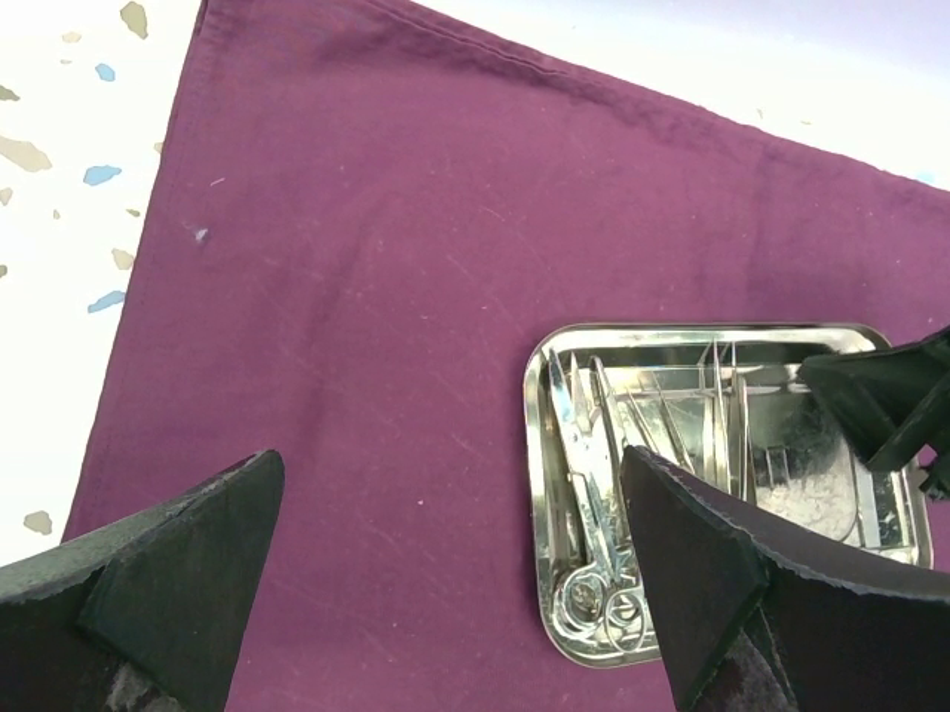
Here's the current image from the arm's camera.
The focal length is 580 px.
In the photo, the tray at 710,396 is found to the right of the gripper.
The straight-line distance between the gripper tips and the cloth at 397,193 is seven inches.
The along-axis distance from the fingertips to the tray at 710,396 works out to five inches.
